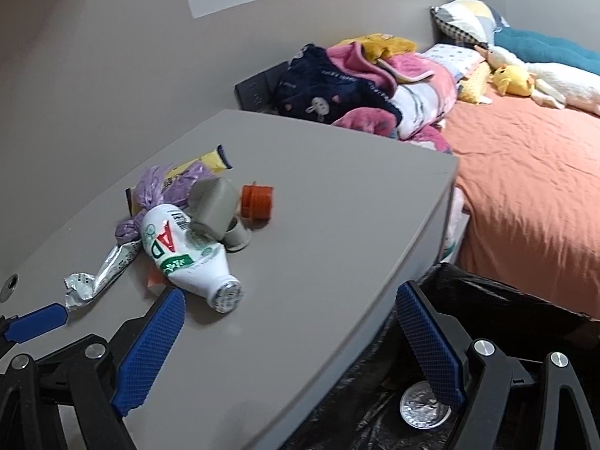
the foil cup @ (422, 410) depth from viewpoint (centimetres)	33.6
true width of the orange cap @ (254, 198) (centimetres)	3.1
